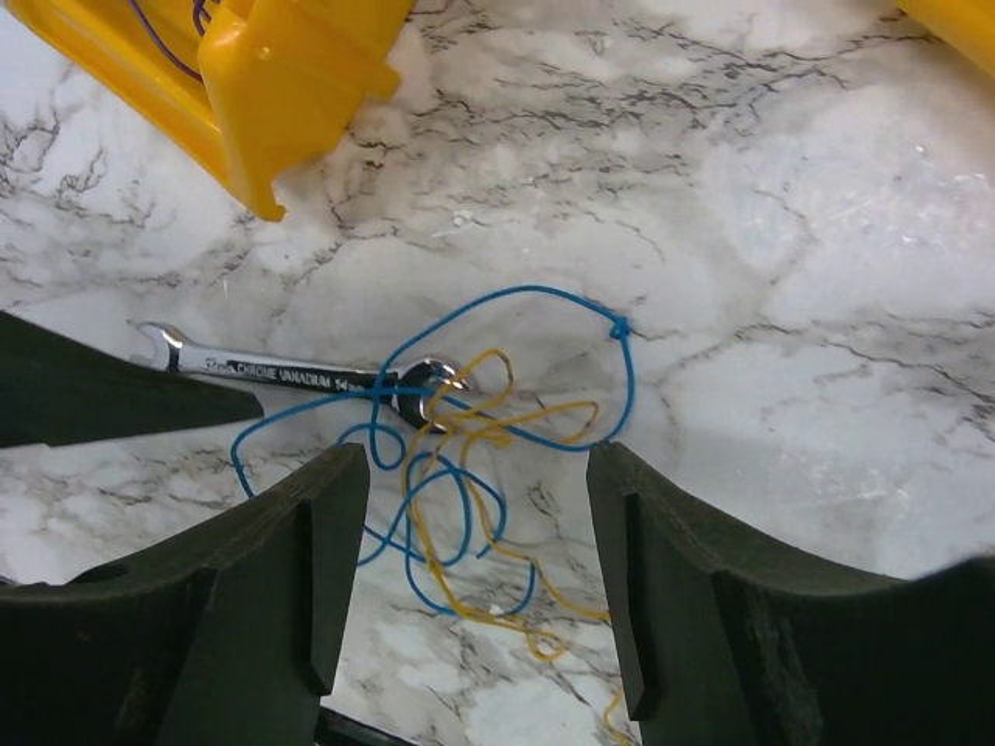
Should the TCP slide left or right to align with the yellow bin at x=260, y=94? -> Going by the photo, left.
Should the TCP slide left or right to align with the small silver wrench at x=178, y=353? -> Going by the photo, left.
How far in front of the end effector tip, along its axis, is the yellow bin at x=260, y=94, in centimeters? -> 7.0 cm forward.
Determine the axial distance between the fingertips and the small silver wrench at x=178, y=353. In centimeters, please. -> 8.7 cm ahead.
